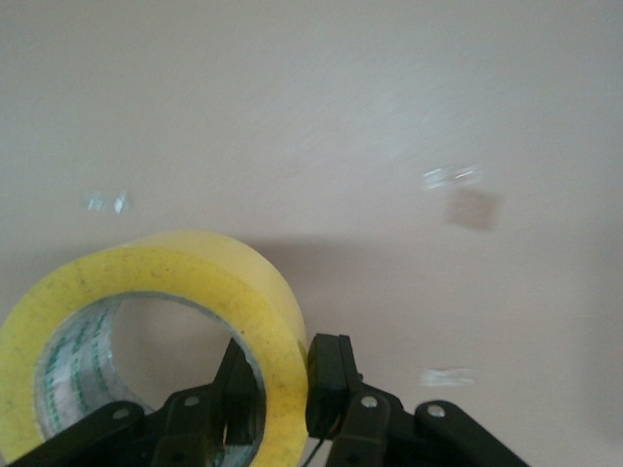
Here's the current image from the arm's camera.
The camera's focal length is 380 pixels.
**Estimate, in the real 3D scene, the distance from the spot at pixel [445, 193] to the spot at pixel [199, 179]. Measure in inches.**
5.9in.

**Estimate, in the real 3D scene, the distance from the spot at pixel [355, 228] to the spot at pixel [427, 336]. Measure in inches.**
3.3in.

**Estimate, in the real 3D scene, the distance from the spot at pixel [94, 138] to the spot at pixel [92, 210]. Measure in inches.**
1.7in.

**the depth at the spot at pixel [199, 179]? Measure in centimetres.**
22.6cm.

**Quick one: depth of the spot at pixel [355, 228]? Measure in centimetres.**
23.2cm.

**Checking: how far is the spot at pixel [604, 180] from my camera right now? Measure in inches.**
9.3in.

